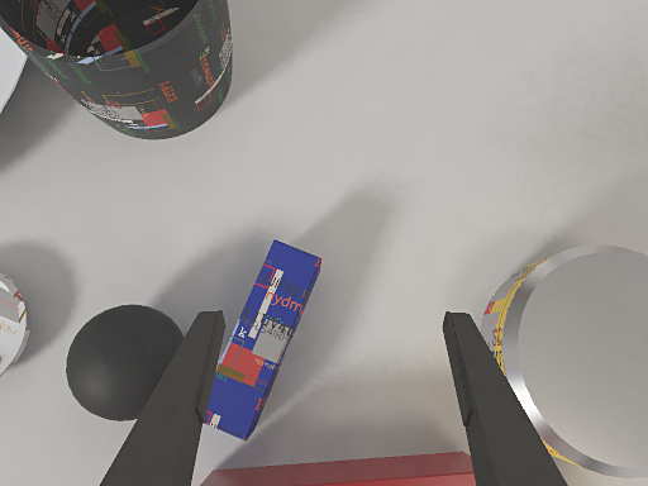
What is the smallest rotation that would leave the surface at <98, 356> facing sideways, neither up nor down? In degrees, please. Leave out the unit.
80
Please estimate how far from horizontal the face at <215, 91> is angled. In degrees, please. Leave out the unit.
83
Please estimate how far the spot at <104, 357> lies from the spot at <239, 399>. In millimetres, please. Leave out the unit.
49
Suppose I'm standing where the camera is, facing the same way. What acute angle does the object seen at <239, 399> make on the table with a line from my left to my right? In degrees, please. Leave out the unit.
68
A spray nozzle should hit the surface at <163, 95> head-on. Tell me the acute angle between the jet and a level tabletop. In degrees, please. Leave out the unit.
3
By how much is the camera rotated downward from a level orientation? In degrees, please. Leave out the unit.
76
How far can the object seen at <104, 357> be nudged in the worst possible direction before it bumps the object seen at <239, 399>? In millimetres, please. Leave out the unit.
12
